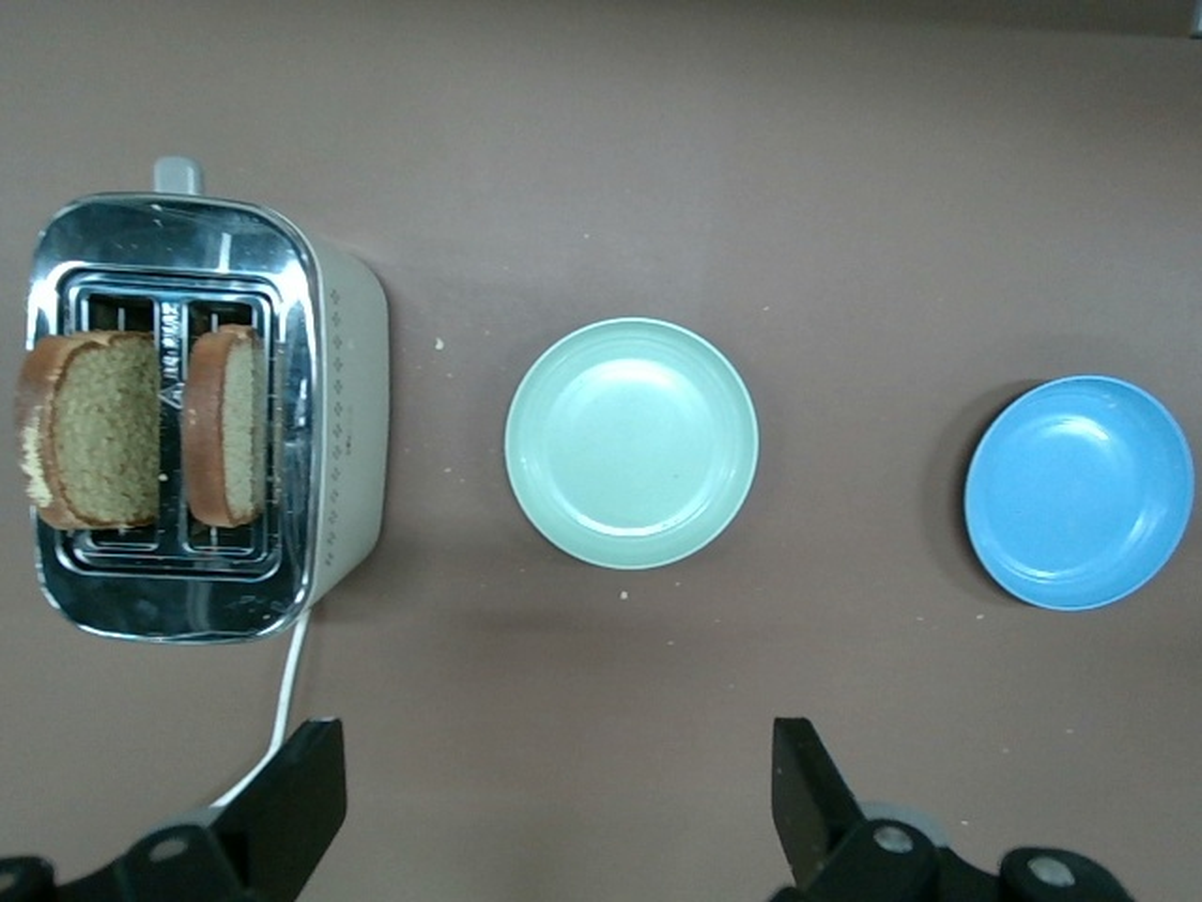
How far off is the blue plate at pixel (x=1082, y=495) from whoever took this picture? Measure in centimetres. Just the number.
61.1
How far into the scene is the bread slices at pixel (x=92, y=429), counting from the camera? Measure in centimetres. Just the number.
37.3
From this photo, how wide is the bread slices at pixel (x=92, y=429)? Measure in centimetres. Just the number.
7.4
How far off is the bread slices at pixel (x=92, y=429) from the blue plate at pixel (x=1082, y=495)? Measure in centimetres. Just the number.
71.1
